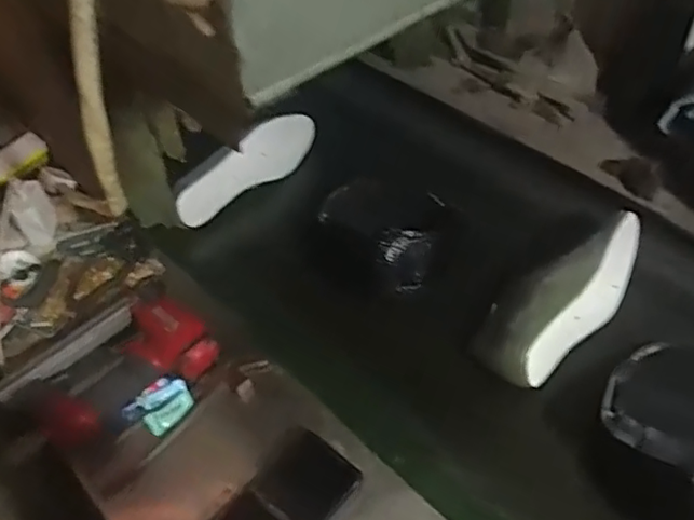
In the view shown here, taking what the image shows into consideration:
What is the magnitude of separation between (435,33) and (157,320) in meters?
0.681

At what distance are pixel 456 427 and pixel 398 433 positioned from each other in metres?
0.060

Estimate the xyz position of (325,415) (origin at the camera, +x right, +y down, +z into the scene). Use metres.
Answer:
(-0.022, 0.158, 0.674)

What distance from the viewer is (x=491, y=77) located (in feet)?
3.433

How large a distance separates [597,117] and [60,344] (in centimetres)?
77.6

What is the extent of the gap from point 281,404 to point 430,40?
0.670 meters

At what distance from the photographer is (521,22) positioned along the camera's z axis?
3.457 feet

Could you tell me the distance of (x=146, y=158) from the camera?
0.807m

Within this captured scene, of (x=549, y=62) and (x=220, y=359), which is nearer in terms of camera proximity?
(x=220, y=359)

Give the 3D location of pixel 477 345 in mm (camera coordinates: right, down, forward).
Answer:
(139, 91, 718)

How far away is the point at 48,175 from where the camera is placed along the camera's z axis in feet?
2.956

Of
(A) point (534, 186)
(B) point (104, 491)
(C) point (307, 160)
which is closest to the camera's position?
(B) point (104, 491)

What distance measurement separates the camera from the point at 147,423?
0.628 metres

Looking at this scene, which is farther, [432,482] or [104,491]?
[432,482]

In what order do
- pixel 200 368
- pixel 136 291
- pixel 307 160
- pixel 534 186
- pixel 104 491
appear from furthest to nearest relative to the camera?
pixel 307 160, pixel 534 186, pixel 136 291, pixel 200 368, pixel 104 491

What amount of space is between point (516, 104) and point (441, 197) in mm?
217

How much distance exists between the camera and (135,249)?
823mm

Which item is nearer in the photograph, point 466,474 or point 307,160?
point 466,474

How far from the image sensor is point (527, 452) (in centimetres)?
68.1

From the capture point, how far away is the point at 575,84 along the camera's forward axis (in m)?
0.978

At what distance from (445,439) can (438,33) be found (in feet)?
2.209

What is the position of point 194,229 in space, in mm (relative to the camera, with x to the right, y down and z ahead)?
(-200, -40, 863)

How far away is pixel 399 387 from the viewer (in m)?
0.716
